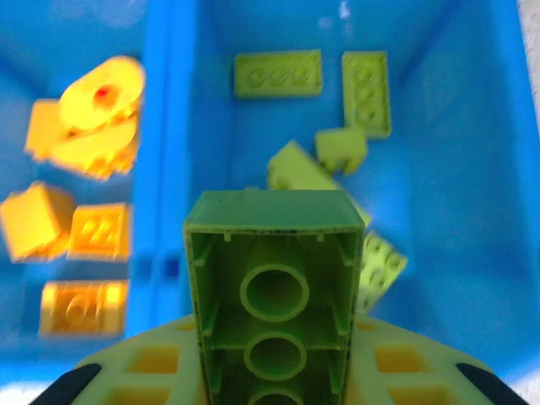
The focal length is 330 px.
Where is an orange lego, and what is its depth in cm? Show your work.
Position in the image: (36, 215)
Edge pixels: (36, 182), (39, 260)
Apparent span = sqrt((39 - 36)^2 + (260 - 182)^2) = 78 px
Actual span ≈ 5.5 cm
Depth = focal length * actual span / apparent span = 330 * 5.5 / 78 = 23.3 cm
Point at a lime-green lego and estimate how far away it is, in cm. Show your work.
Position in the image: (288, 73)
Edge pixels: (235, 75), (322, 72)
Apparent span = sqrt((322 - 235)^2 + (75 - 72)^2) = 87 px
Actual span ≈ 6.5 cm
Depth = focal length * actual span / apparent span = 330 * 6.5 / 87 = 24.7 cm
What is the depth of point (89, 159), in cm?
21.9
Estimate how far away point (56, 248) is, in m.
0.226
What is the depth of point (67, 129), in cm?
23.7
